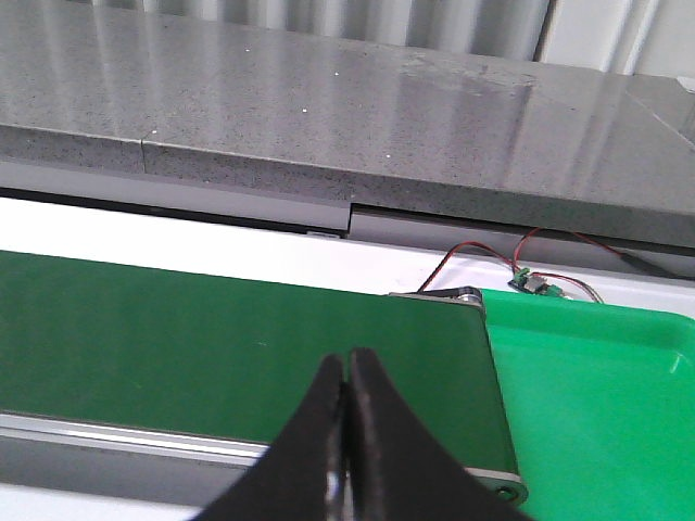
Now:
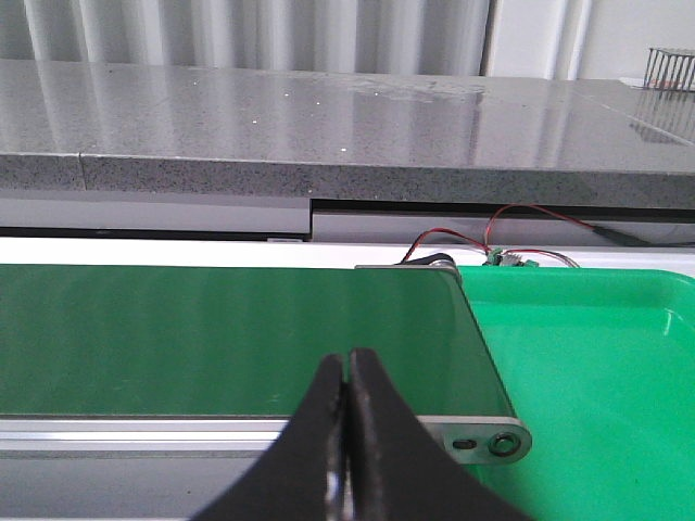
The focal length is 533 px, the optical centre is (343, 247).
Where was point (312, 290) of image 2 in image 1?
[348, 316]
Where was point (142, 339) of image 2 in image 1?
[200, 354]
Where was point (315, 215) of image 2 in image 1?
[354, 215]
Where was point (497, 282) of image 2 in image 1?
[519, 309]
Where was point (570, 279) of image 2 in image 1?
[589, 314]
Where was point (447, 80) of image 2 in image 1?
[499, 65]
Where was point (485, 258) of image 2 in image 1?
[512, 276]
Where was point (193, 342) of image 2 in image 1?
[243, 362]
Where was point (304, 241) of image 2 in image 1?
[341, 238]
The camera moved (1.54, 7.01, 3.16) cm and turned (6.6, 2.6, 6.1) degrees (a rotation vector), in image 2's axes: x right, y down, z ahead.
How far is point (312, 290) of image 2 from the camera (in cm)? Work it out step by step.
In image 1: (348, 316)
Lens distortion: small
Corrected for the turn = (348, 316) rotated by (-6.6, -2.6, -6.1) degrees = (334, 380)
Shift in y = 380 - 290 = 90 px
Pixels from centre = 380 - 247 = 133 px
Depth = (focal length × move down - pixels from centre × move ahead) / shift = (533 × 7.01 - 133 × 3.16) / 90 = (3736.33 - 420.28) / 90 = 3316.05 / 90 = 36.8 cm
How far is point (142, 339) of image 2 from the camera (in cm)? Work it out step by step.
In image 1: (200, 354)
Lens distortion: small
Corrected for the turn = (200, 354) rotated by (-6.6, -2.6, -6.1) degrees = (185, 438)
Shift in y = 438 - 339 = 99 px
Pixels from centre = 438 - 247 = 191 px
Depth = (focal length × move down - pixels from centre × move ahead) / shift = (533 × 7.01 - 191 × 3.16) / 99 = (3736.33 - 603.56) / 99 = 3132.77 / 99 = 31.6 cm
